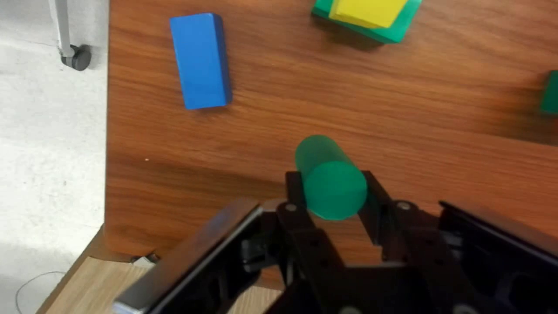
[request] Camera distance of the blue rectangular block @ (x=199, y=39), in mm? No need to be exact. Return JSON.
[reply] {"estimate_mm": 201}
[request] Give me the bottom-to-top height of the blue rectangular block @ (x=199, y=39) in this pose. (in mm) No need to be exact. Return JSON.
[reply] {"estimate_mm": 32}
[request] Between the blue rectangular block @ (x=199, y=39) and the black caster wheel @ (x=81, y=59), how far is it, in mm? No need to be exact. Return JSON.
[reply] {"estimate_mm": 945}
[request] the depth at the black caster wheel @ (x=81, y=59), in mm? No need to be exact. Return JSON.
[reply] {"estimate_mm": 948}
